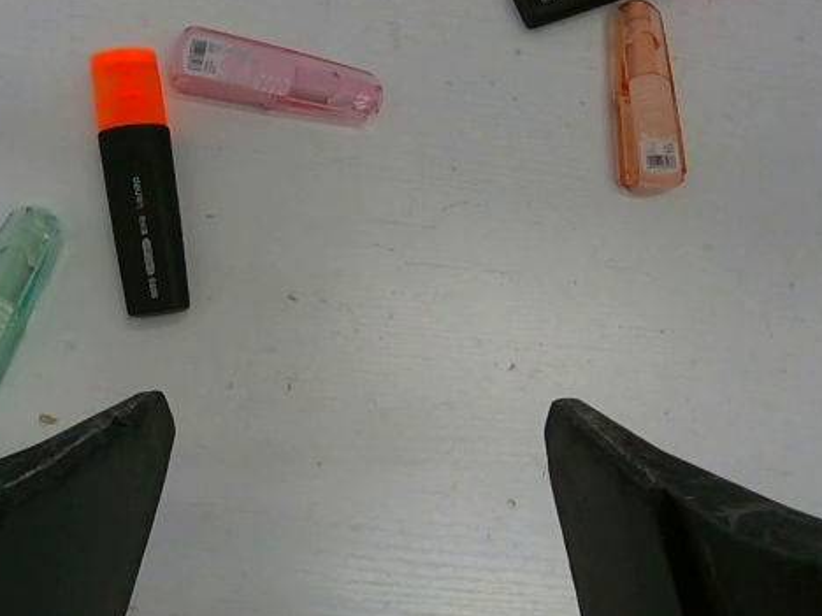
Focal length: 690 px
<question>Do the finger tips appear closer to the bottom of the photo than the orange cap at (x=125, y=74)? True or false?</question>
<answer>True.</answer>
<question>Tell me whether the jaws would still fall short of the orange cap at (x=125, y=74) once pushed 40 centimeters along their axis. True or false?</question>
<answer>false</answer>
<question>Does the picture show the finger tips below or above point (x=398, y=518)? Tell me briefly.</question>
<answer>In the picture, the finger tips are above point (x=398, y=518).</answer>
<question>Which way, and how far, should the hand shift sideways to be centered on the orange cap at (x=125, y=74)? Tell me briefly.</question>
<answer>9.5 centimeters left, more or less.</answer>
